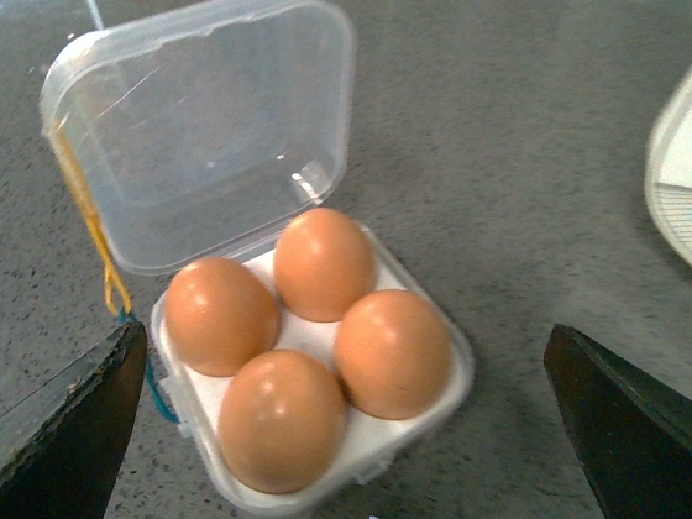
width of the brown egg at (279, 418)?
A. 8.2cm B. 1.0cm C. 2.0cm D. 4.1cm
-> D
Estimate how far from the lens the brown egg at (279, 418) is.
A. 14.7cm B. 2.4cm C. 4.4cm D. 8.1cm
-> A
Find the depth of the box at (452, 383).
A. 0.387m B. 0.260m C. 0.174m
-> C
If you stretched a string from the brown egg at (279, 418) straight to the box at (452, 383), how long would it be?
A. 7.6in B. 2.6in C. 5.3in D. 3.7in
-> B
